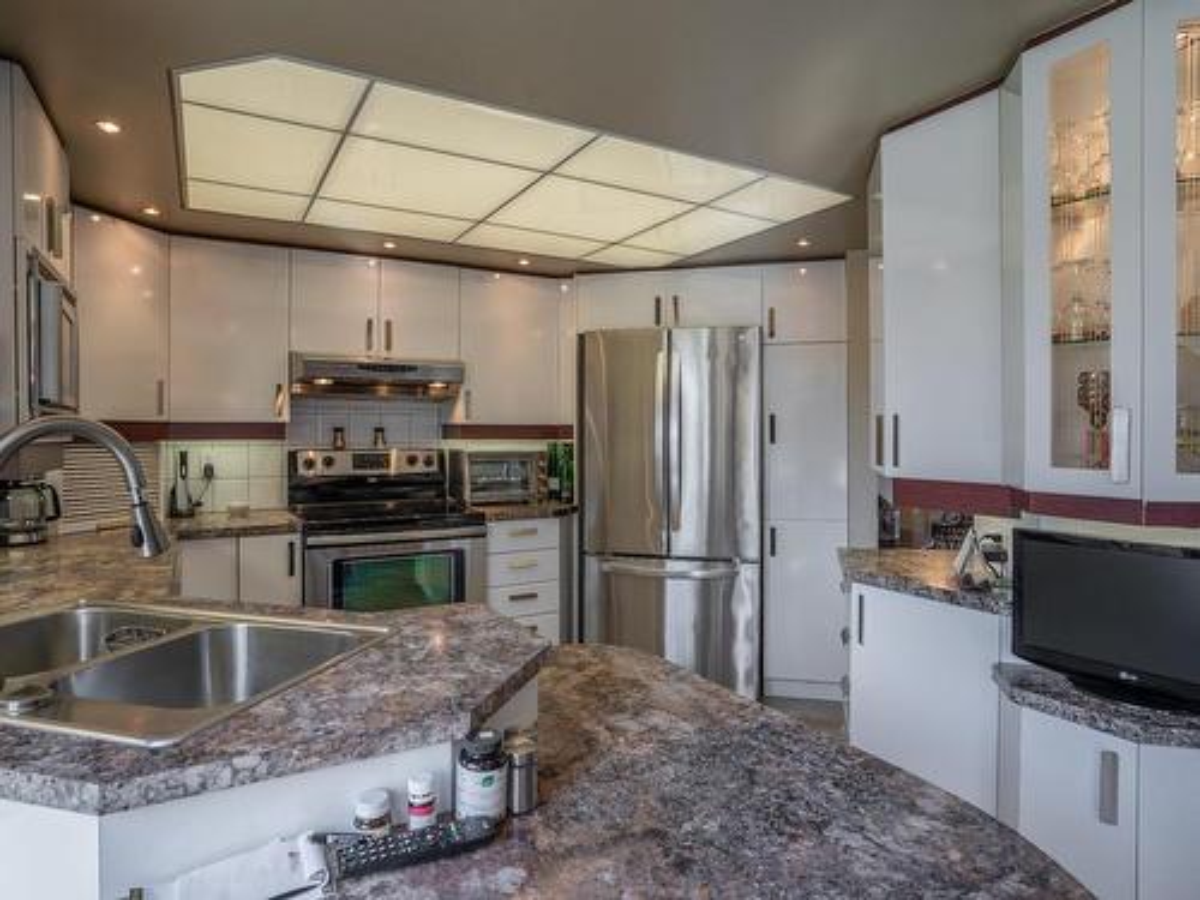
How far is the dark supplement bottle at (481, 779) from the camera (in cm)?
91.6
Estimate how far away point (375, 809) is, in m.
0.863
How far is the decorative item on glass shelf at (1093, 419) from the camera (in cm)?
170.3
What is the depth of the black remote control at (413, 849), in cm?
83.6
